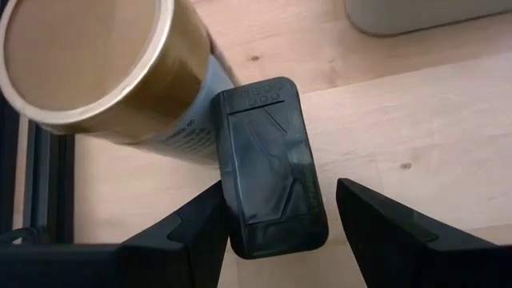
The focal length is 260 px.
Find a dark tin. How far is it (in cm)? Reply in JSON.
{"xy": [268, 164], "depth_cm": 8.4}
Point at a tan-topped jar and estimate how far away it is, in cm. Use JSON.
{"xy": [104, 68], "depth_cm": 6.9}
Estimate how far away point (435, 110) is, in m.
0.150
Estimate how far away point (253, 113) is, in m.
0.088
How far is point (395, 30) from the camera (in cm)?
15.4
